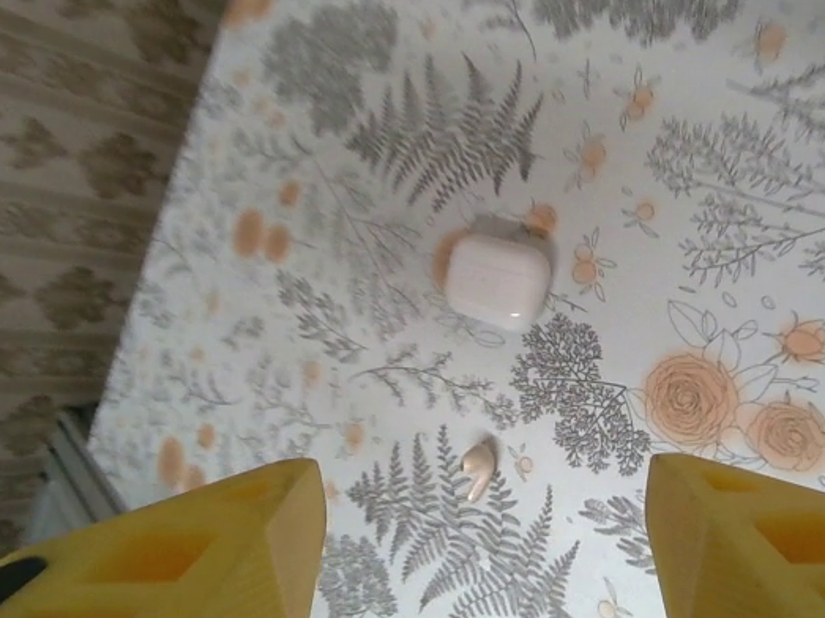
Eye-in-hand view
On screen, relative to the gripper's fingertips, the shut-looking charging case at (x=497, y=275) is higher.
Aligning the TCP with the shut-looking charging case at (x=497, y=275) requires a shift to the right.
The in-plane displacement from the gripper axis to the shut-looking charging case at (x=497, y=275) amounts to 0.01 m to the right and 0.07 m down.
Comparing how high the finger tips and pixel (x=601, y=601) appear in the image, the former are higher.
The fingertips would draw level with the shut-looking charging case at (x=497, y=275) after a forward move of 0.21 m.
